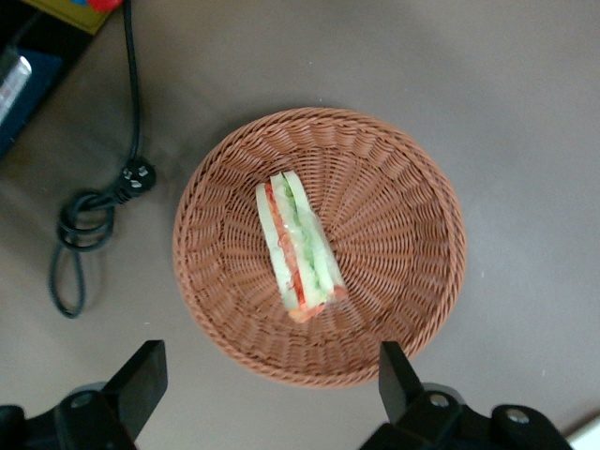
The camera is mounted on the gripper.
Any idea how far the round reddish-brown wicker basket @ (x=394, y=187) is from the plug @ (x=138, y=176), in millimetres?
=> 275
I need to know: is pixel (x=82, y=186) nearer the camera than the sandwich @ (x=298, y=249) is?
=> No.
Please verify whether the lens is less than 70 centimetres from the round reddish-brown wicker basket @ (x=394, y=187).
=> Yes.
